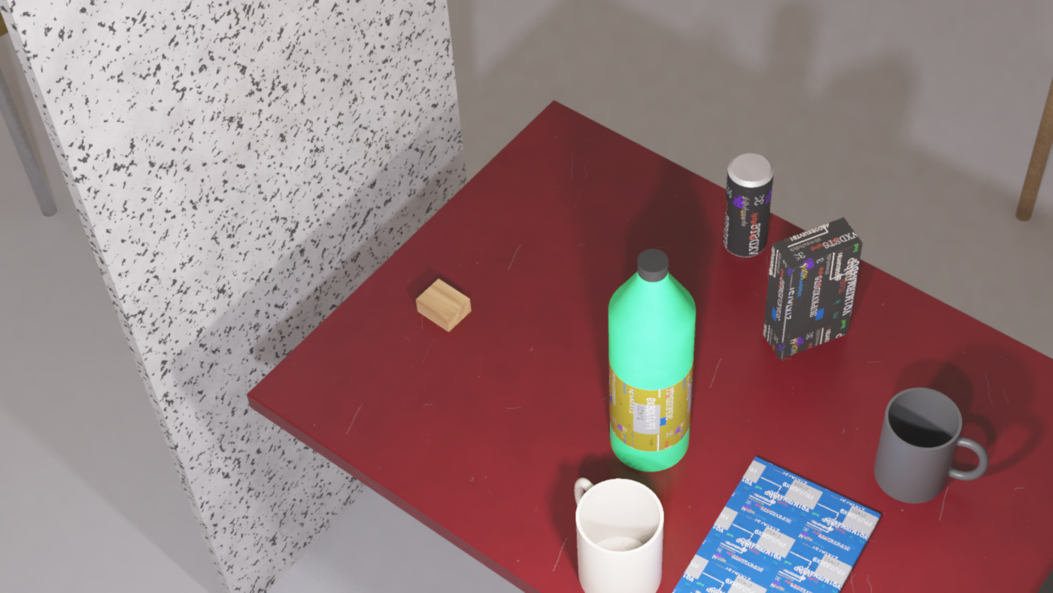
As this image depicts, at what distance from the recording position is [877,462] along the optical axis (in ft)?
6.011

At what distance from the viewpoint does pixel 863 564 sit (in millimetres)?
1786

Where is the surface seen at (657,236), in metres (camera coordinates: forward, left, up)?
(2.078, -0.160, 0.073)

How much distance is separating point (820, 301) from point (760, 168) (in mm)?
176

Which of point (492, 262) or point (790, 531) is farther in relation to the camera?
point (492, 262)

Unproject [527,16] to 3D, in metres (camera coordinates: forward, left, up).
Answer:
(3.432, -0.002, 0.564)

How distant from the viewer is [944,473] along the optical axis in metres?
1.800

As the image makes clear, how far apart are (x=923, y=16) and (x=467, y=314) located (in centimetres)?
171.2

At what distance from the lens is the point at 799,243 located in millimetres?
1847

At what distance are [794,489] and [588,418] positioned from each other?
24.4 cm

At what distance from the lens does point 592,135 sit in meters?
2.189

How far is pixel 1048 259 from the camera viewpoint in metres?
2.982

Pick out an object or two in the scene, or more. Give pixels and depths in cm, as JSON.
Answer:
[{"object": "block", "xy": [443, 305], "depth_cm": 199.8}, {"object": "mug", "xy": [922, 429], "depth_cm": 184.8}]

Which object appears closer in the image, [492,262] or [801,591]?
[801,591]

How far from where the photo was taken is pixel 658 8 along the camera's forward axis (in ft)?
11.252

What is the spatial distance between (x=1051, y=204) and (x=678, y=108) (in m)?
0.709

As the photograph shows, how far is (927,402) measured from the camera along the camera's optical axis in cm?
180.9

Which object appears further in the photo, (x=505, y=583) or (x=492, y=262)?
(x=505, y=583)
